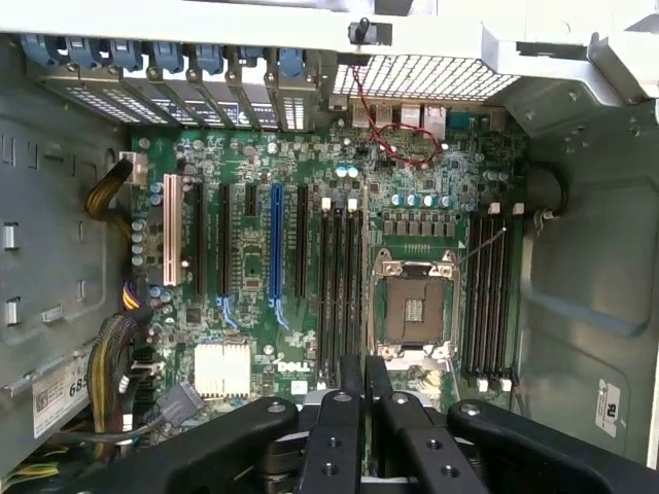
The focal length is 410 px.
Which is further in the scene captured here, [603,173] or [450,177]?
[450,177]

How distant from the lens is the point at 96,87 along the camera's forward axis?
22.3 centimetres

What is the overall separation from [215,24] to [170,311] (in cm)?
23.1

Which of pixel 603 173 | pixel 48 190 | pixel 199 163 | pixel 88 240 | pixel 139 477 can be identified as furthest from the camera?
pixel 199 163

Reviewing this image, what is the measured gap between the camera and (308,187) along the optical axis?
1.087 ft

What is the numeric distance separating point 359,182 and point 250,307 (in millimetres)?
137

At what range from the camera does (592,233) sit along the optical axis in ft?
0.884

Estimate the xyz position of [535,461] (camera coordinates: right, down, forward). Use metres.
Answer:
(0.045, 0.045, 0.086)

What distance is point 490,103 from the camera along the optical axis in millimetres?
308

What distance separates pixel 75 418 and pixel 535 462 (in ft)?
0.998

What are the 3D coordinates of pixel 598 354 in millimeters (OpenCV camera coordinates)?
(177, 67, 262)

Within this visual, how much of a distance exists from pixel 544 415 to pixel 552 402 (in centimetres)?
1.8

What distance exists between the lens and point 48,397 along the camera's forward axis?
24.0 centimetres

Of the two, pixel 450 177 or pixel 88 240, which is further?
pixel 450 177

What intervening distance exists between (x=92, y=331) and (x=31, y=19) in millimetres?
200

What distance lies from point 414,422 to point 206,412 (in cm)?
28.6

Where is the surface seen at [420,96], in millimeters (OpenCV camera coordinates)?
(64, -108, 279)

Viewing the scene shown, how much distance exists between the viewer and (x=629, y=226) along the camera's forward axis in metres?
0.238

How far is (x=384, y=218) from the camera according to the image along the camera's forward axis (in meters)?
0.337

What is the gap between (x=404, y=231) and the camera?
1.093ft

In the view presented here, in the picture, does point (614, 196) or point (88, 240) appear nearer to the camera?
point (614, 196)

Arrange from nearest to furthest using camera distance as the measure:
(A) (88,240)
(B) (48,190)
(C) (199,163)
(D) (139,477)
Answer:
(D) (139,477), (B) (48,190), (A) (88,240), (C) (199,163)

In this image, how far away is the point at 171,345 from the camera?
0.334m
